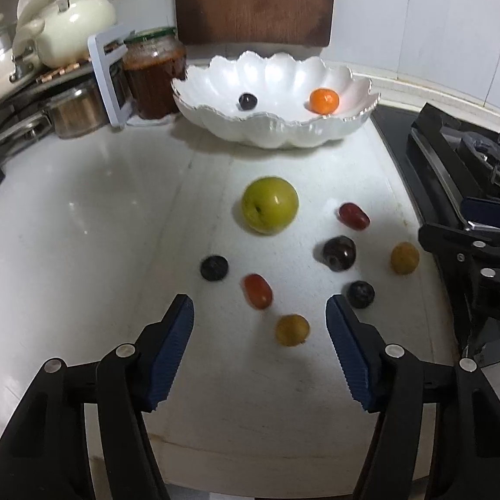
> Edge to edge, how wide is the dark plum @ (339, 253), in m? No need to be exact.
Approx. 0.03 m
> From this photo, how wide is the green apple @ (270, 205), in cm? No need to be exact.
Approx. 5 cm
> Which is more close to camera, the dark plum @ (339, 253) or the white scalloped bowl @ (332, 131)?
The dark plum
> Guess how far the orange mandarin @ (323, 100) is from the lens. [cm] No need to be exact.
Approx. 35 cm
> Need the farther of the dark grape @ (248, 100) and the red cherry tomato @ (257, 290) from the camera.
The dark grape
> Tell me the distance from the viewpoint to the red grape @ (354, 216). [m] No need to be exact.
Approx. 0.23 m
